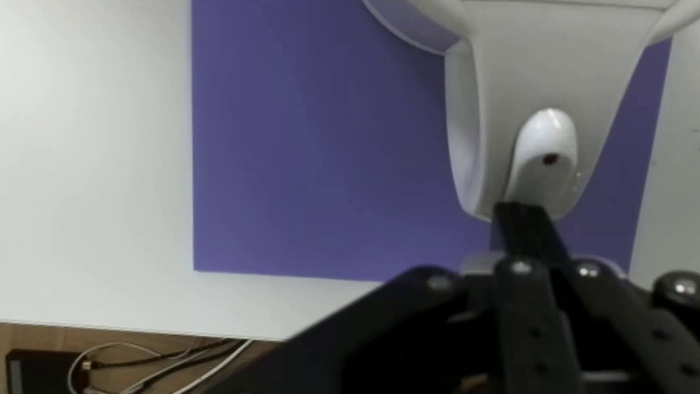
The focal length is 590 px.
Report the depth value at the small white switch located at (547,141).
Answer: It's about 5.9 inches away.
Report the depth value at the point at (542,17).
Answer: It's about 5.5 inches away.
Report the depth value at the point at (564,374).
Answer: It's about 3.3 inches away.
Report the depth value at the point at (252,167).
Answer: It's about 13.2 inches away.
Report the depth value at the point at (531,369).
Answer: It's about 3.4 inches away.
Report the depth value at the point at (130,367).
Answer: It's about 47.4 inches away.
